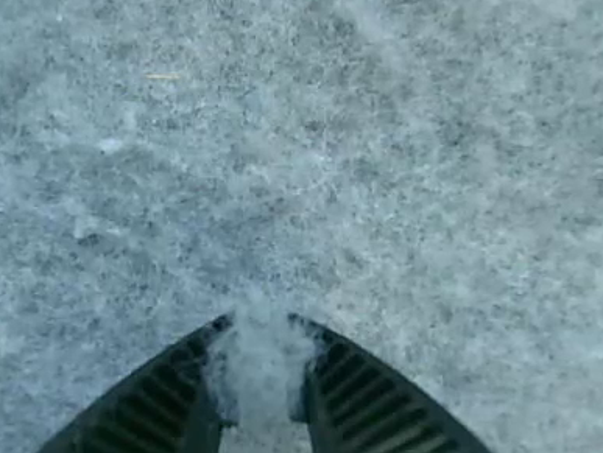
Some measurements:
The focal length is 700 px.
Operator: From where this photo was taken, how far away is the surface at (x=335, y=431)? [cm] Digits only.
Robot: 9.9
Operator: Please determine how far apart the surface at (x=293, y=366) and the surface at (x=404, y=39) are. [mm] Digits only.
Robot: 63
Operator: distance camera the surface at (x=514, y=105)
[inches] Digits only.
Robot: 5.1
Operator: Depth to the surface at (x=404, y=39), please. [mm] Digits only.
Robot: 132
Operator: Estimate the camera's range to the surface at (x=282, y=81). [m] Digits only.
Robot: 0.132
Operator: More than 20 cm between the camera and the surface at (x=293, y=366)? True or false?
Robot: False
